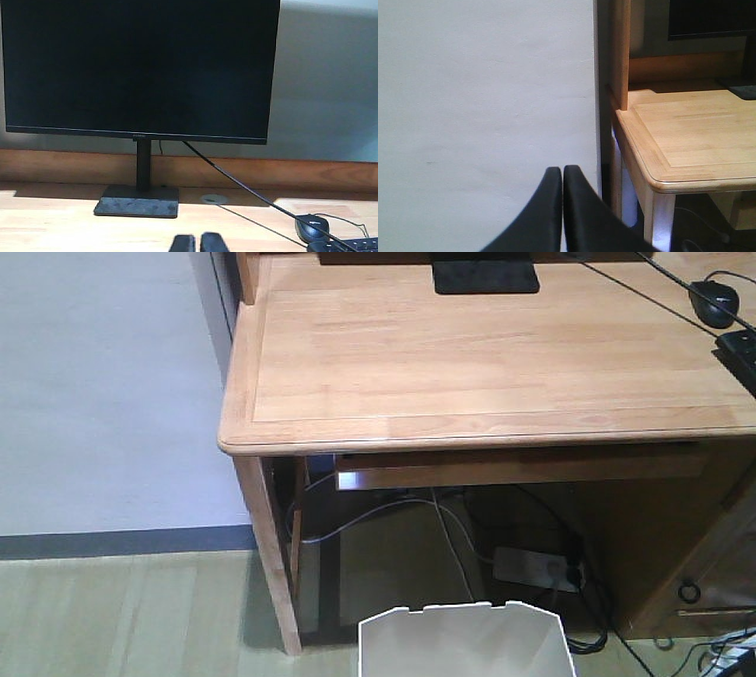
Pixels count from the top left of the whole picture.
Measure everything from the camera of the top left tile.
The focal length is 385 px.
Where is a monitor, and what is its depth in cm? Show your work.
Position in the image: (140, 64)
Edges: (5, 104), (270, 104)
Size in the image = 270 − 5 = 265 px
Actual size ≈ 52.8 cm
Distance = focal length × actual size ÷ size in the image = 385 × 52.8 ÷ 265 = 76.7 cm
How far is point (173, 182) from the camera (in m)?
0.970
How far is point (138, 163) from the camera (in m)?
0.887
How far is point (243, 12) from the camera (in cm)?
74.8
